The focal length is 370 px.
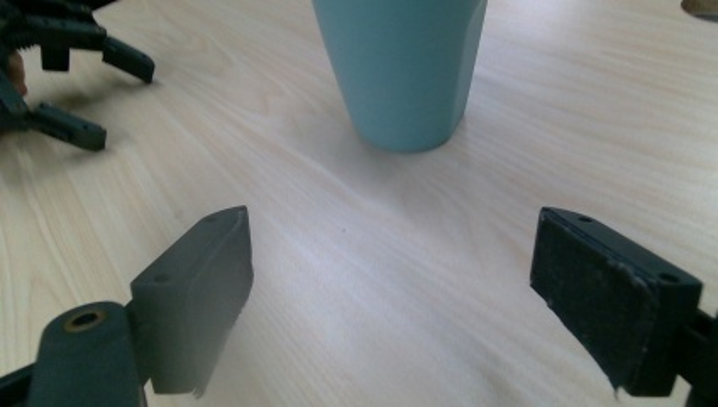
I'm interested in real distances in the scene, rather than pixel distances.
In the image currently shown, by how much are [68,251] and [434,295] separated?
0.683ft

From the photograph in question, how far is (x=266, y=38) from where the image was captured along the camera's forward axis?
340 millimetres

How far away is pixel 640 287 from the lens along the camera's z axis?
63 mm

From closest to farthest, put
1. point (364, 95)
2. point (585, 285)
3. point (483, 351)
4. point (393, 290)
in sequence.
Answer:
point (585, 285)
point (483, 351)
point (393, 290)
point (364, 95)

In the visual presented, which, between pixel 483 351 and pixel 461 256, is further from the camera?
pixel 461 256

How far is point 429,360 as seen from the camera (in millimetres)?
145

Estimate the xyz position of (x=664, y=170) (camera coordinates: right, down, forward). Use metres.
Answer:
(0.154, -0.016, 0.183)

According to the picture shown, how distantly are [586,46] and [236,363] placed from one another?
294 millimetres

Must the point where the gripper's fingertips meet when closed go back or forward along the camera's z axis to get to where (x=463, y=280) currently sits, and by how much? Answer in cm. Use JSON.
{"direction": "forward", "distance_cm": 5.1}

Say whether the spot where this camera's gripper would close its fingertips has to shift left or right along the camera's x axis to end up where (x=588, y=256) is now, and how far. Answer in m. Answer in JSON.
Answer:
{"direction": "right", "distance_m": 0.038}

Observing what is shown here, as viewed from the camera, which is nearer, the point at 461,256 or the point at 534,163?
the point at 461,256

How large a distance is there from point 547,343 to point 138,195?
24.1 centimetres

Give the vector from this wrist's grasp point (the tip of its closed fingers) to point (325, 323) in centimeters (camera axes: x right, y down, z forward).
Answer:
(-2.3, 4.6, 4.8)

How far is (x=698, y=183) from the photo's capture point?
0.176 meters

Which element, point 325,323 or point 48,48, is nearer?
point 325,323

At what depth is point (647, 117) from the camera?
0.677 ft

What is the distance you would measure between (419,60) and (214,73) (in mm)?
218

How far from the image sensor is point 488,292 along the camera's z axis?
15.9 centimetres

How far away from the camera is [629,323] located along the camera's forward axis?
0.216 feet

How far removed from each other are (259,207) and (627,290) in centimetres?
17.7

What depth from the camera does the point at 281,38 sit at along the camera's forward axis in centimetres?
33.4

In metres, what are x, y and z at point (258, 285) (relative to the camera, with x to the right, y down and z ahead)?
(-0.048, 0.040, 0.177)

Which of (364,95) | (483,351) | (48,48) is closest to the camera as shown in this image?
(483,351)

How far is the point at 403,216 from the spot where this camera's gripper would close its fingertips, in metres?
0.079

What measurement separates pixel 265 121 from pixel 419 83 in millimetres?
127

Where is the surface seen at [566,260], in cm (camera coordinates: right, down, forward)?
(4.6, 1.3, 8.1)

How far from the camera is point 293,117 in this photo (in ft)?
0.840
